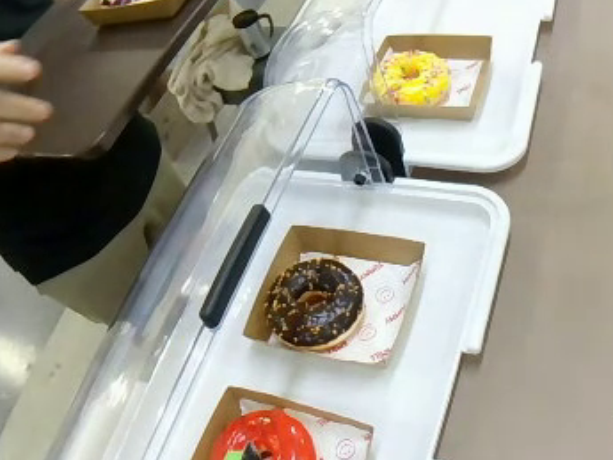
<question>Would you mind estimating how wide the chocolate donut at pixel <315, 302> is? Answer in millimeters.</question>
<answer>91</answer>
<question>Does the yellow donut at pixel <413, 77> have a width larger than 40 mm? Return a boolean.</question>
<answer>true</answer>
